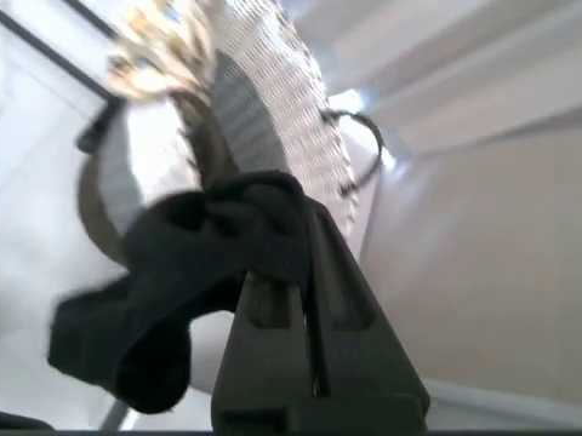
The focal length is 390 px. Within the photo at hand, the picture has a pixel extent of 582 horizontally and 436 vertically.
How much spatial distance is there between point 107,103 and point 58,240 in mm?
331

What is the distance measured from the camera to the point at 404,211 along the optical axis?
1.363 metres

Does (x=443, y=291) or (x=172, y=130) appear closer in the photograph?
(x=172, y=130)

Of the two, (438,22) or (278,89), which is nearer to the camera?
(278,89)

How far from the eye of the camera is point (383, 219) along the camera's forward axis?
1392 mm

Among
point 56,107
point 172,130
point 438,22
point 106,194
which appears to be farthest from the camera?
point 438,22

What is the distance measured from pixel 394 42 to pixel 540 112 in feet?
1.527

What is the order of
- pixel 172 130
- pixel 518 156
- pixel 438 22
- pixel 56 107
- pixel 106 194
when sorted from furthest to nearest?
pixel 518 156 → pixel 438 22 → pixel 56 107 → pixel 106 194 → pixel 172 130

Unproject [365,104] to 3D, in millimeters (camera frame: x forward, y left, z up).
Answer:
(1279, -238, 366)

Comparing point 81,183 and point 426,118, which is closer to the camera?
point 81,183

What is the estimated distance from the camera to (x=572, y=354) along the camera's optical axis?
0.865m

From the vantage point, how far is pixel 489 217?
45.68 inches

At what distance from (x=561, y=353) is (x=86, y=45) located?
125.4cm

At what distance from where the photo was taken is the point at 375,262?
1315mm

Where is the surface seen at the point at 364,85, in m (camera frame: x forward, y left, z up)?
(1.202, -0.220, 0.403)

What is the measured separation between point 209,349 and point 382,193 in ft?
2.821

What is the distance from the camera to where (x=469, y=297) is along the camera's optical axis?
1066 mm

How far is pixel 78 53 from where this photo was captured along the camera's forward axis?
839 millimetres

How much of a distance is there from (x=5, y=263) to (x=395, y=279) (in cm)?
101.8

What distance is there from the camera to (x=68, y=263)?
758mm

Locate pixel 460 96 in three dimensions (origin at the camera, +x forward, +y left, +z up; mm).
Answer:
(1175, -492, 357)

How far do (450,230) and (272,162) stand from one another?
67.9 centimetres

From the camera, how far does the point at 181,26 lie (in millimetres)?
378
